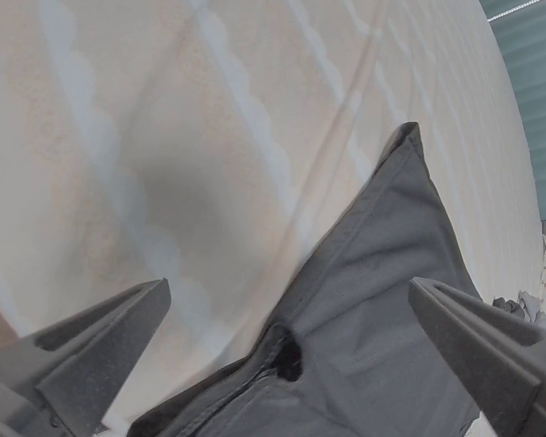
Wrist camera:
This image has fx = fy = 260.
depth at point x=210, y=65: 4.8 inches.
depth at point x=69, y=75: 3.4 inches.
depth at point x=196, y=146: 4.8 inches.
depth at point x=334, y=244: 6.6 inches.
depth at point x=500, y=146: 17.7 inches.
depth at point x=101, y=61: 3.6 inches.
